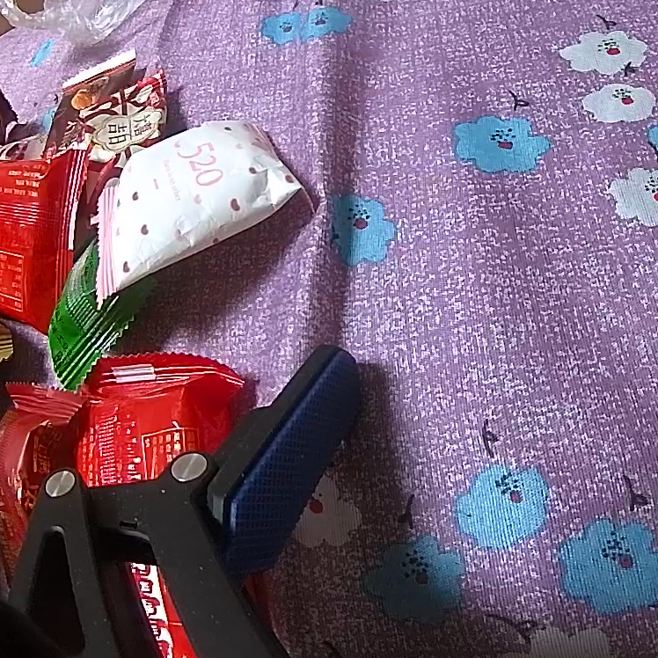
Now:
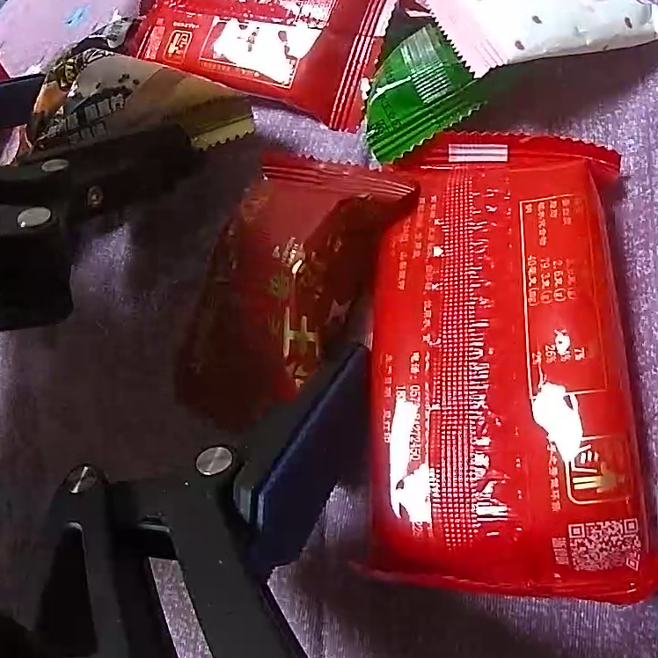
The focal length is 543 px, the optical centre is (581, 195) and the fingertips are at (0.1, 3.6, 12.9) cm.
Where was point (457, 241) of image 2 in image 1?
[109, 472]
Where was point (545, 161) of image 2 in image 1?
[166, 386]
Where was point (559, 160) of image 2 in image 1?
[177, 384]
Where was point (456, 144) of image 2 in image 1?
[114, 367]
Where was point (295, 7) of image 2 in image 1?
[14, 228]
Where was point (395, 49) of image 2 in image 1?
[74, 267]
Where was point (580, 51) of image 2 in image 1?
[185, 255]
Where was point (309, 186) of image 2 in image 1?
[32, 411]
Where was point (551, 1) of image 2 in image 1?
[165, 199]
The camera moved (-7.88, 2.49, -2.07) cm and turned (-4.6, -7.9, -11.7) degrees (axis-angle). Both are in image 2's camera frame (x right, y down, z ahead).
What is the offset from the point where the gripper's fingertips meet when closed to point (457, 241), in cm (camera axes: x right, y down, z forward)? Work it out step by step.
Same point in image 1: (109, 472)
Lens distortion: too large to triangulate
Depth ≈ 11.3 cm
Right of the camera = (x - centre x) · depth / focal length = (457 - 581) · 11.3 / 543 = -2.6 cm
Down from the camera = (y - centre y) · depth / focal length = (241 - 195) · 11.3 / 543 = 1.0 cm
From the fingertips = (right, down, depth) - fingertips = (-2.6, 1.0, 11.3) - (0.1, 3.6, 12.9) = (-2.7, -2.6, -1.6) cm
Is that point where the fingertips would close? no
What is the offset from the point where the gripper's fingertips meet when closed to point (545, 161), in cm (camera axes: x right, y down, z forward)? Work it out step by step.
Same point in image 1: (166, 386)
Lens distortion: too large to triangulate
Depth ≈ 12.6 cm
Right of the camera = (x - centre x) · depth / focal length = (545 - 581) · 12.6 / 543 = -0.8 cm
Down from the camera = (y - centre y) · depth / focal length = (161 - 195) · 12.6 / 543 = -0.8 cm
From the fingertips = (right, down, depth) - fingertips = (-0.8, -0.8, 12.6) - (0.1, 3.6, 12.9) = (-0.9, -4.4, -0.3) cm
Is that point where the fingertips would close? no
